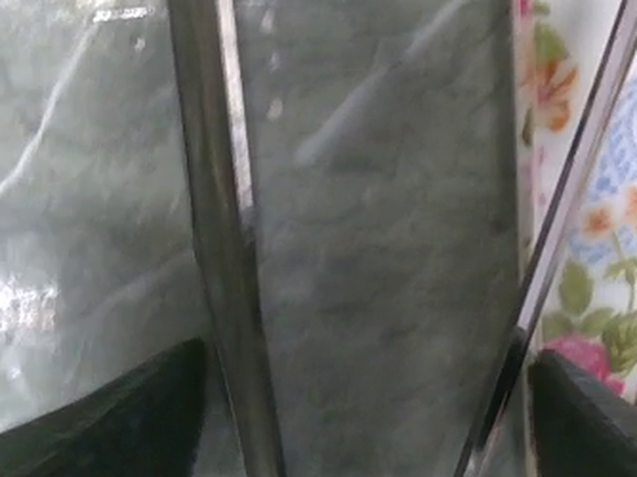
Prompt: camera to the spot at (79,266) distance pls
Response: 14.8 centimetres.

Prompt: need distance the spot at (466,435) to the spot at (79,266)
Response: 9.2 centimetres.

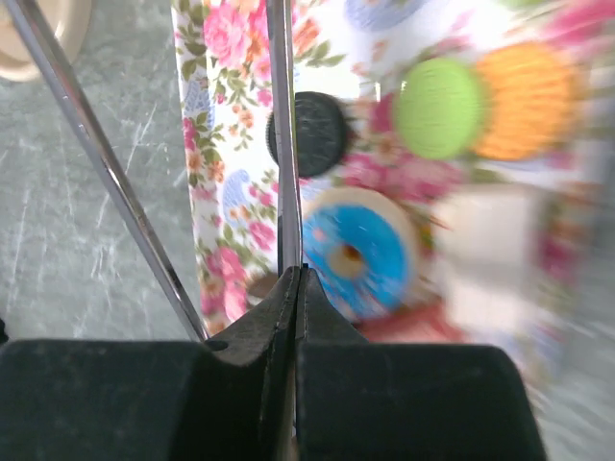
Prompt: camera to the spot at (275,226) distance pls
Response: 24.1 centimetres.

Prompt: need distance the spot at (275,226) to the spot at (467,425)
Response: 21.6 centimetres.

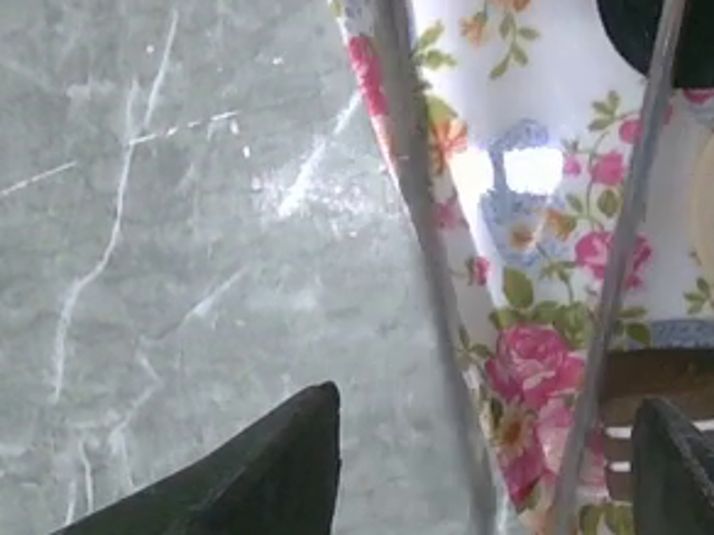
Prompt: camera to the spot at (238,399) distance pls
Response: 29.9 centimetres.

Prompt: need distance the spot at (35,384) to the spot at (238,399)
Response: 6.5 centimetres.

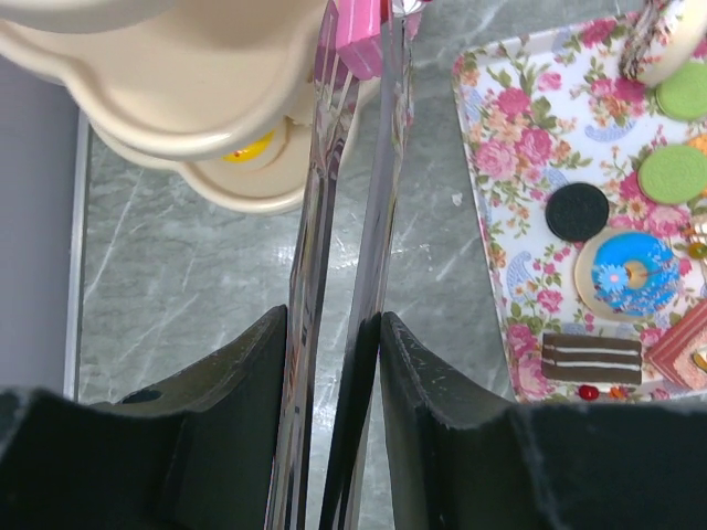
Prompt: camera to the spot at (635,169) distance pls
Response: 34.0 centimetres.

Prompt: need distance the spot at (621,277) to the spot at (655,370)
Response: 9.3 centimetres.

